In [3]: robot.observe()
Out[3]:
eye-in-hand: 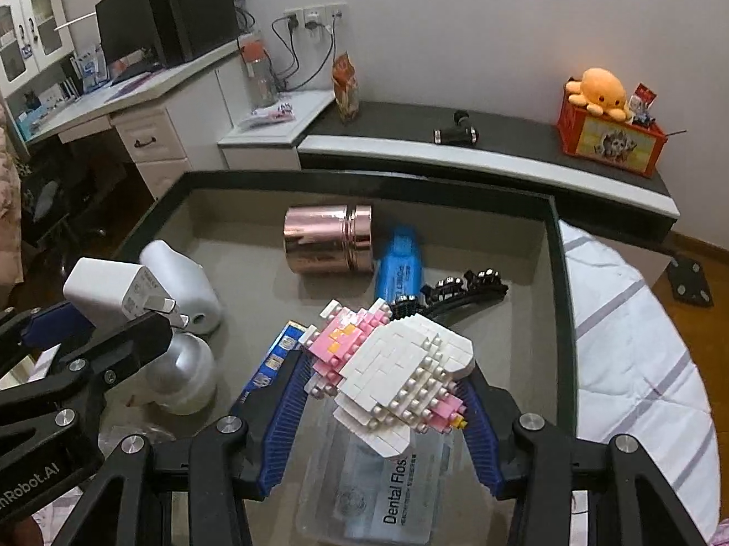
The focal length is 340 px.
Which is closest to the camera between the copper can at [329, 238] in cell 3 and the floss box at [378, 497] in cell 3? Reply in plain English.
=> The floss box is closer to the camera.
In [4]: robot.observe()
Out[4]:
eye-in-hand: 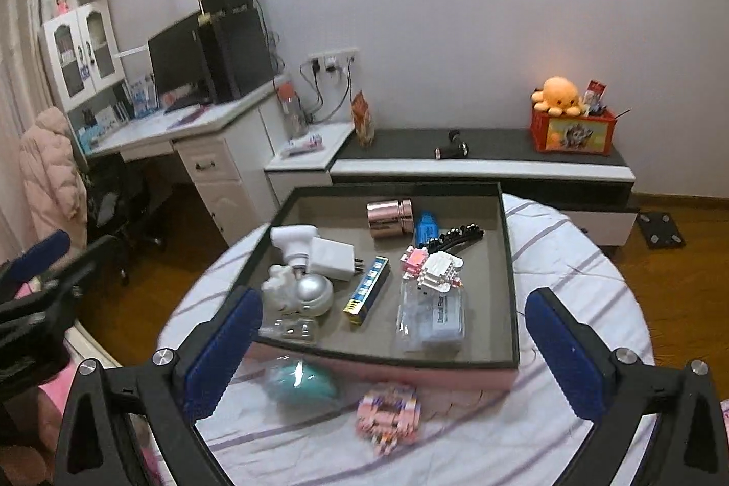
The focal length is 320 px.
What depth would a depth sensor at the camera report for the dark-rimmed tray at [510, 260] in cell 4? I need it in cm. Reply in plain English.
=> I'd say 27.4 cm.
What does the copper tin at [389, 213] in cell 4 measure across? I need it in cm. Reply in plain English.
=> Roughly 5.4 cm.
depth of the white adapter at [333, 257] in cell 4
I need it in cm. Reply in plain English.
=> That's 33.7 cm.
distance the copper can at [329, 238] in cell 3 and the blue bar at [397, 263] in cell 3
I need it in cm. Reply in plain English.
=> Roughly 4.5 cm.
